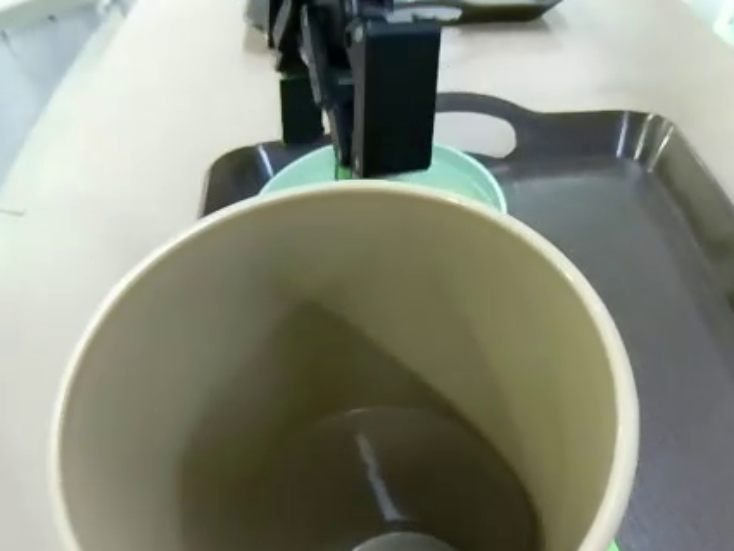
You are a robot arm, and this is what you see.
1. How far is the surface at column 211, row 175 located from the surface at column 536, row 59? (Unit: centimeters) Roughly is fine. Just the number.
28
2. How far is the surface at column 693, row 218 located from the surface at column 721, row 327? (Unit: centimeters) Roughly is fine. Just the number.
8
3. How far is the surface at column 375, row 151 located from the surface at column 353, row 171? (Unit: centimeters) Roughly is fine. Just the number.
2
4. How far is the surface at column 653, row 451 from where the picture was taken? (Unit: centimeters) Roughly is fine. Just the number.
24
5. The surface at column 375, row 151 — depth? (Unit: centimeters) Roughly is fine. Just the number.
22
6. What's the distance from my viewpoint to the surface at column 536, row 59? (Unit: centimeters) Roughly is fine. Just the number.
47
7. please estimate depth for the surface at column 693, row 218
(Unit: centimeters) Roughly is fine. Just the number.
32
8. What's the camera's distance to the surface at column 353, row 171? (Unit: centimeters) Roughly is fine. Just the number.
24
